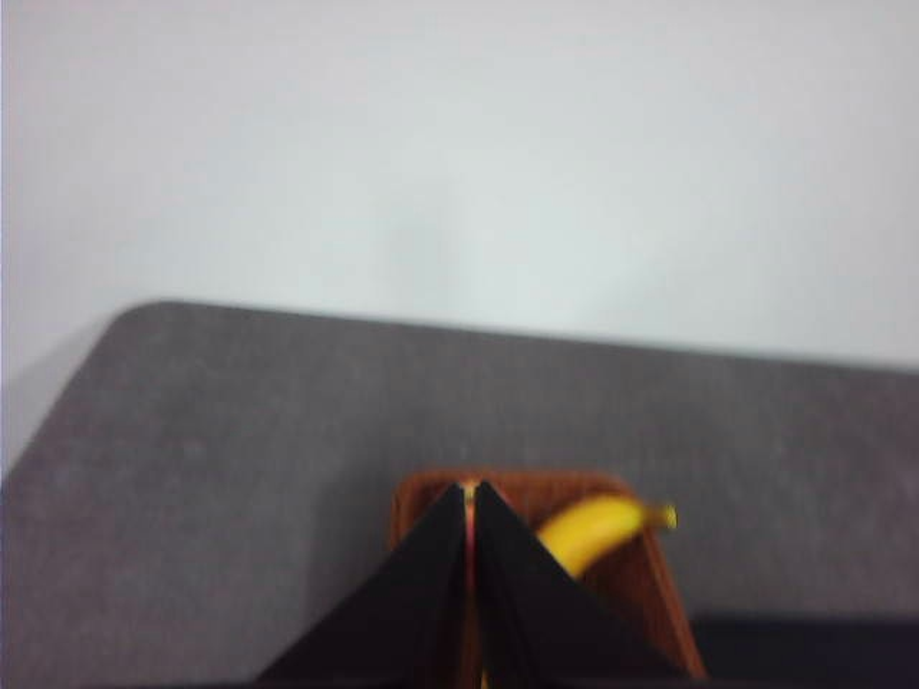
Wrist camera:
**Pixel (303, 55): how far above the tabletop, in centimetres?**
28.8 centimeters

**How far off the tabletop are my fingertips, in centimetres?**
35.9 centimeters

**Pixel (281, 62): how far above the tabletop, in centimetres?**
28.0 centimeters

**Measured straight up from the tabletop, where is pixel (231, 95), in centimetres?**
24.5 centimeters

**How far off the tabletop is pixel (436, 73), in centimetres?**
28.8 centimeters

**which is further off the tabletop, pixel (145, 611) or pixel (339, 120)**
pixel (339, 120)

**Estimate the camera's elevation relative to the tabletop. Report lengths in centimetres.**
45.7 centimeters

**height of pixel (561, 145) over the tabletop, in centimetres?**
23.6 centimeters

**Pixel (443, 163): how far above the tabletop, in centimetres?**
20.4 centimeters

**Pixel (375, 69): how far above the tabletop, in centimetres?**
28.4 centimeters

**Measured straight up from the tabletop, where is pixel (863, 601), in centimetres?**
0.0 centimeters

